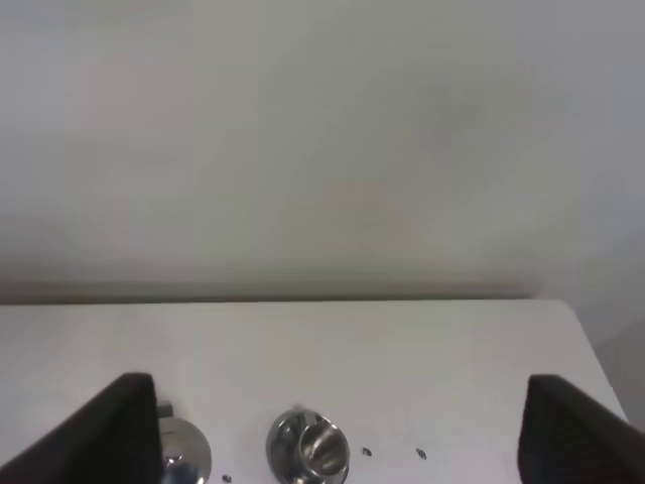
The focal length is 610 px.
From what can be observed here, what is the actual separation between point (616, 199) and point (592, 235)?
0.297 feet

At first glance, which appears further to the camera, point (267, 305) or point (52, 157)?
point (267, 305)

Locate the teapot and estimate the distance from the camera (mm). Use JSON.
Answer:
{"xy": [178, 455], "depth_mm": 523}

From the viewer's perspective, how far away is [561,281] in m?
1.025

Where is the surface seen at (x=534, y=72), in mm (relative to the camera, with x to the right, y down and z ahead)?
(206, -162, 598)

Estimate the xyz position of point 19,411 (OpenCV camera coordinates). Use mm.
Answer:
(-280, 160, 574)

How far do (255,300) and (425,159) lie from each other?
331mm

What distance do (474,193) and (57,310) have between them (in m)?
0.492

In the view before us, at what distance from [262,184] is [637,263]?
27.14 inches

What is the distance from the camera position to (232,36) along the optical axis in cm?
49.3

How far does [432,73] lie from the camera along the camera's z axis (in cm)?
57.1

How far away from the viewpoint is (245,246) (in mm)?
750

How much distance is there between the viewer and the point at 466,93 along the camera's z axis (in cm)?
60.2

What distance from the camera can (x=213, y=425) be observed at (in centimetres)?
64.6

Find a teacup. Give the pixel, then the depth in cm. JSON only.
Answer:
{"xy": [307, 446], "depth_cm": 64.6}

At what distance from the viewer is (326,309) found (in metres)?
0.797

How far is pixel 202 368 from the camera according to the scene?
67.5 cm

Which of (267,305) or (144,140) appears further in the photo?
(267,305)
